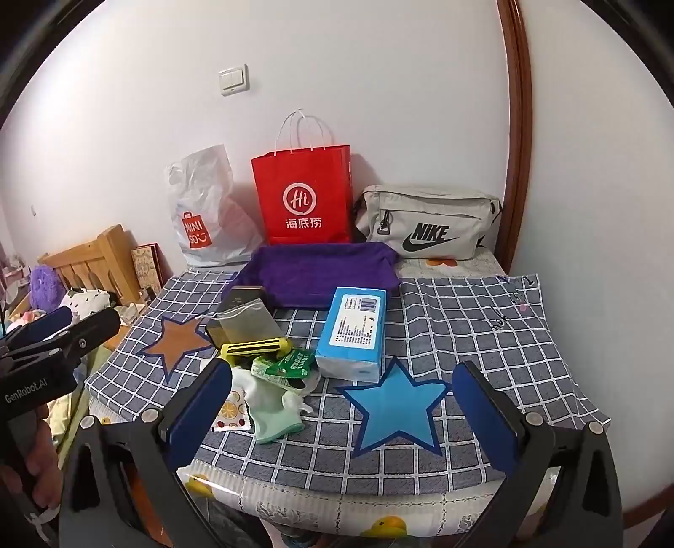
- Given the point at (425,336) and the point at (386,71), return the one farther from the camera. Tell me briefly.
- The point at (386,71) lies farther out.
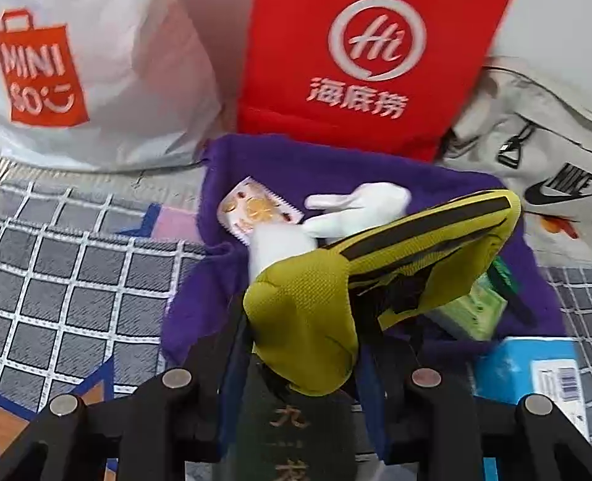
- Given the point at (513,39) and the point at (346,428), return the one farther from the camera. Tell me briefly.
- The point at (513,39) lies farther out.
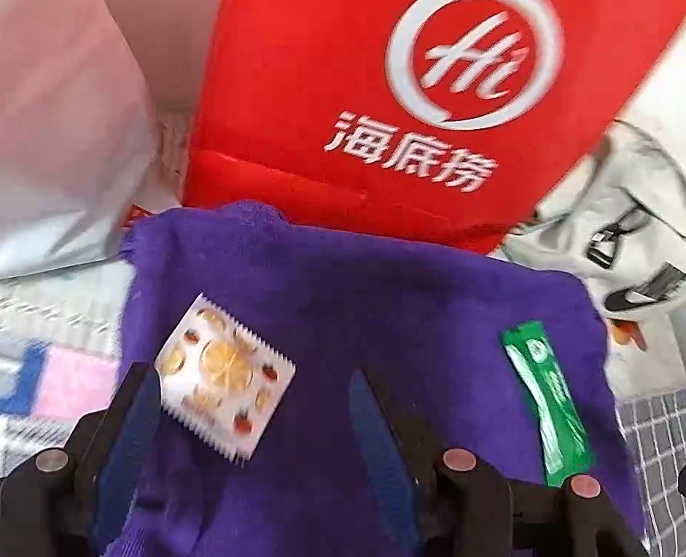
- Given the point at (572,438) and the point at (321,501), return the one farther from the camera. Tell me briefly.
- The point at (572,438) lies farther out.
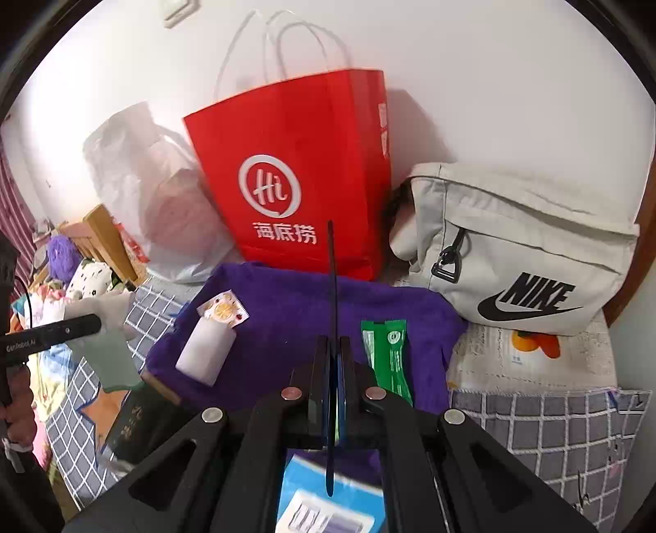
- Given the point at (262,244) and the point at (530,264), return the one farther from the camera. Tell me briefly.
- The point at (262,244) lies farther out.
